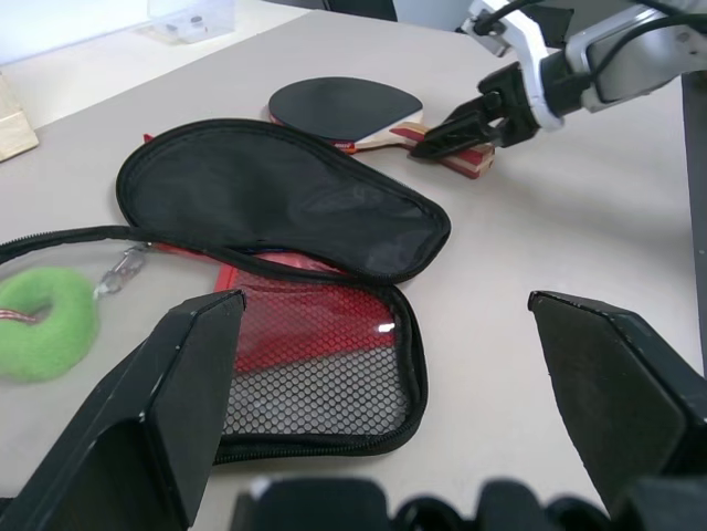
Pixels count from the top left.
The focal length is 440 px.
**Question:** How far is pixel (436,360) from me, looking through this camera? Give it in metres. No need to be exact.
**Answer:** The camera is 0.25 metres from pixel (436,360).

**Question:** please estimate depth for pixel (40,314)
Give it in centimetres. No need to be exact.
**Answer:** It's 25 centimetres away.

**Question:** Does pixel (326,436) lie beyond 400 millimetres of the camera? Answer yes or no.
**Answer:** no

